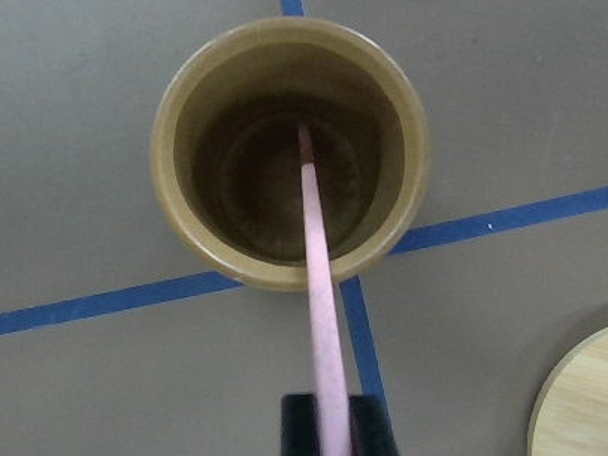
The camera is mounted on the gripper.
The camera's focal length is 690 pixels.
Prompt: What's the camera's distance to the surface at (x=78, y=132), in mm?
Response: 328mm

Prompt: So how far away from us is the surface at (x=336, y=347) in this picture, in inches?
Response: 6.6in

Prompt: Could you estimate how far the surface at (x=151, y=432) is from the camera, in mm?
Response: 325mm

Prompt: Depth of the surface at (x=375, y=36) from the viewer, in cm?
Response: 32.9cm

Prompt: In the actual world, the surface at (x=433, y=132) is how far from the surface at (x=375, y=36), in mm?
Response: 54mm

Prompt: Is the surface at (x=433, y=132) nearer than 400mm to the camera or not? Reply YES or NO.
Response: YES

